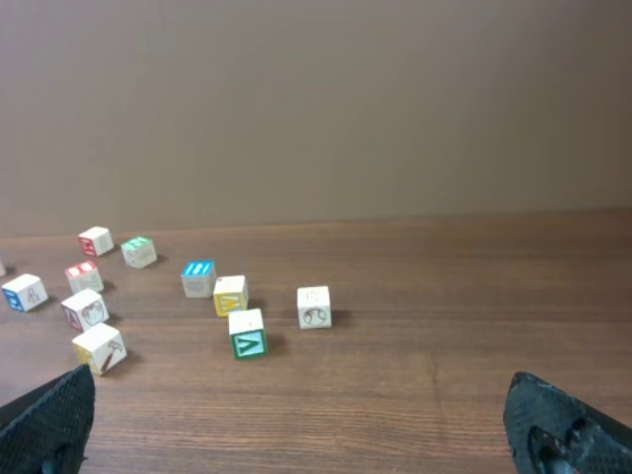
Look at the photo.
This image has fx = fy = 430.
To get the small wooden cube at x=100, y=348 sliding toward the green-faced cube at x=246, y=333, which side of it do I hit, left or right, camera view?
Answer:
left
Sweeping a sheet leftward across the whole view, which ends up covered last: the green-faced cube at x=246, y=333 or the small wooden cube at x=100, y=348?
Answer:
the small wooden cube
